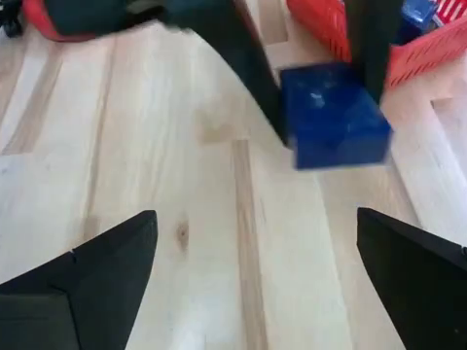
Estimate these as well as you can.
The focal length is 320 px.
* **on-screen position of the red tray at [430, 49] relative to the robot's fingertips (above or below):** Above.
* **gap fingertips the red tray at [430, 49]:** 17 centimeters.
